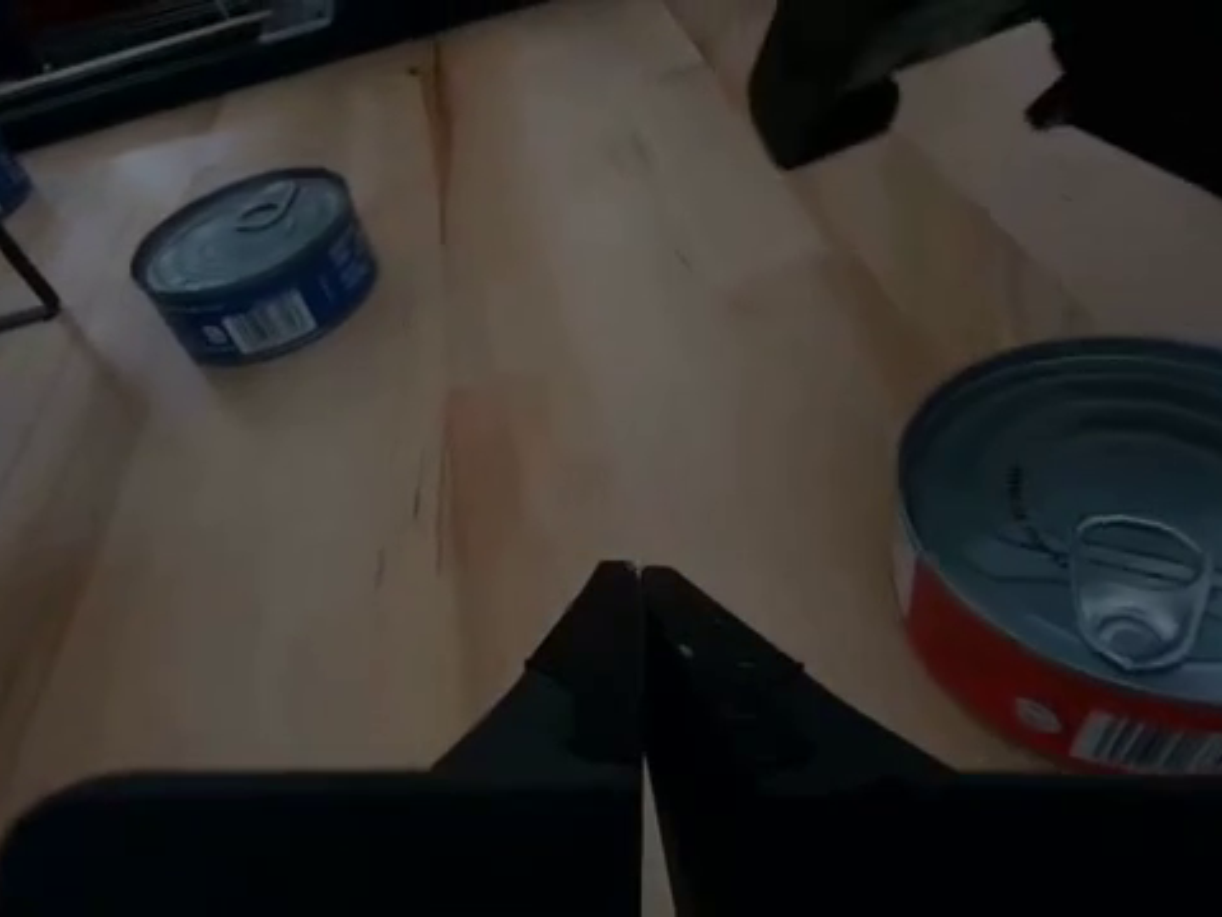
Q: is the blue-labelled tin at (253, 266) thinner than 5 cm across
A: no
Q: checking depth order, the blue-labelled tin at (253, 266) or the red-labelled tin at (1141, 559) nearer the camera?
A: The red-labelled tin is the nearer one.
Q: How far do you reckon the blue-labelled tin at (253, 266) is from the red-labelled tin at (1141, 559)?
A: Somewhere around 26.9 cm.
